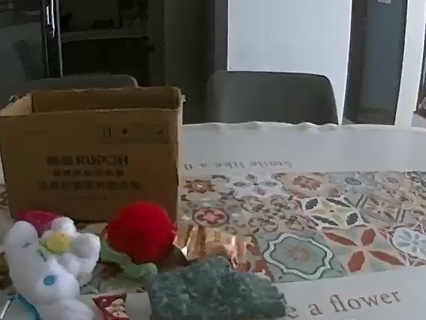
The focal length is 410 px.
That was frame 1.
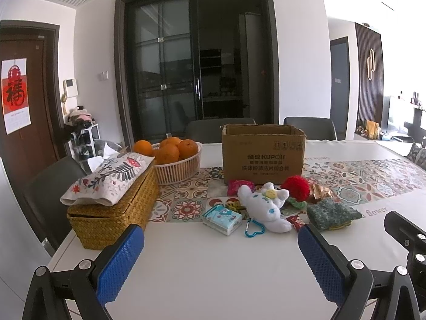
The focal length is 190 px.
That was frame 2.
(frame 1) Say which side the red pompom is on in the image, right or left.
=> Left.
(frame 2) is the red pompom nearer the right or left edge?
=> Right.
